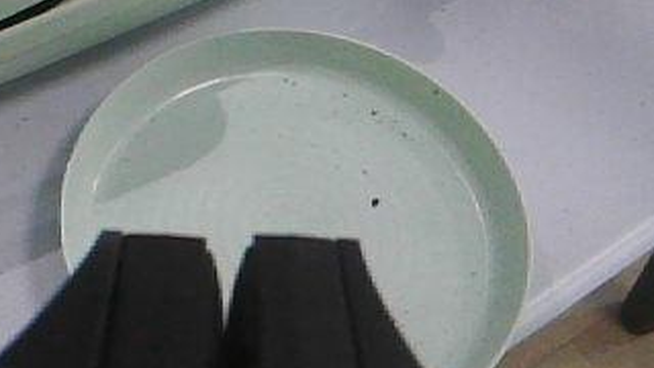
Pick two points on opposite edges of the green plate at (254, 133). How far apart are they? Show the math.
Actual span ≈ 18.4 cm
Edges: (95, 112), (529, 265)
Span in the image = sqrt((529 - 95)^2 + (265 - 112)^2) = 460 px
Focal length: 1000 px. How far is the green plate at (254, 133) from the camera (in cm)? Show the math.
Depth = focal length * actual span / span in the image = 1000 * 18.4 / 460 = 40.0 cm
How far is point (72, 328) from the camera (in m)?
0.092
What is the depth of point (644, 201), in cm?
43.7
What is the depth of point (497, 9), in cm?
50.3
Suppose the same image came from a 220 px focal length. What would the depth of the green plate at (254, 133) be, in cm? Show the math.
Depth = focal length * actual span / span in the image = 220 * 18.4 / 460 = 8.8 cm
